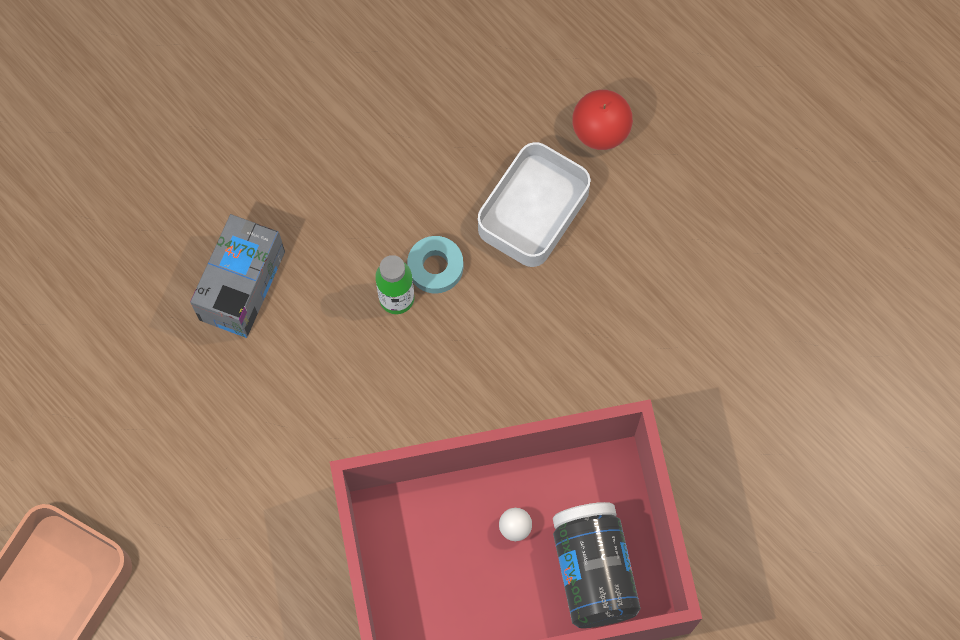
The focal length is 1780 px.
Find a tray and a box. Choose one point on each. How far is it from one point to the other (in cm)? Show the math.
Tray: at (533, 204), depth: about 227.8 cm
Box: at (238, 276), depth: about 217.4 cm
Gap across the image: about 37.5 cm
Depth gap = 227.8 - 217.4 = 10.4 cm
Straight-line distance = sqrt(gap across the image^2 + depth gap^2) = sqrt(37.5^2 + 10.4^2) = 38.9 cm
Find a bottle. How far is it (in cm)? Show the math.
Position in the image: (394, 285)
Edge pixels: (377, 287), (412, 281)
Apparent size = sqrt((412 - 377)^2 + (287 - 281)^2) = 36 px
Actual size: about 4.4 cm
Depth = focal length * actual size / apparent size = 1780 * 4.4 / 36 = 217.6 cm
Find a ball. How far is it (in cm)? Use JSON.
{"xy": [515, 524], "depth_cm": 211.2}
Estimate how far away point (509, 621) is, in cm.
211.6
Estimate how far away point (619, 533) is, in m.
2.084
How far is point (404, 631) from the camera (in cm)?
211.3
